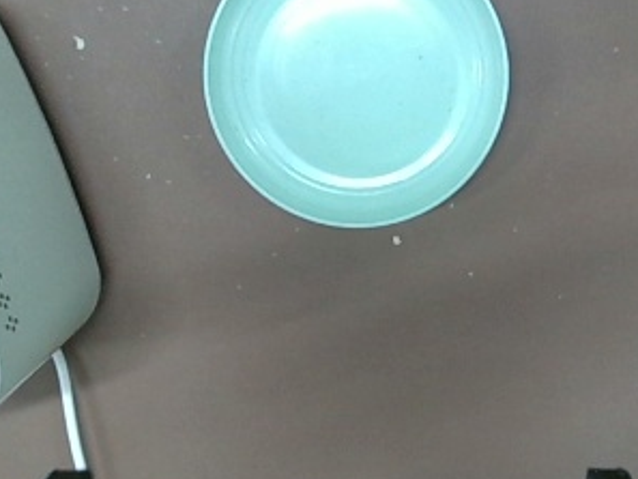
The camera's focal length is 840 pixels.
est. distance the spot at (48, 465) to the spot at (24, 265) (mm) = 226
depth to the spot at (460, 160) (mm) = 551
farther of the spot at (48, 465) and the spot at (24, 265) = spot at (48, 465)
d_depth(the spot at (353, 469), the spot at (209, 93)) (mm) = 92
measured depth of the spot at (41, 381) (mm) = 636
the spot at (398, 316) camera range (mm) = 601
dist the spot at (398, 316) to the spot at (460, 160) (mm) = 125
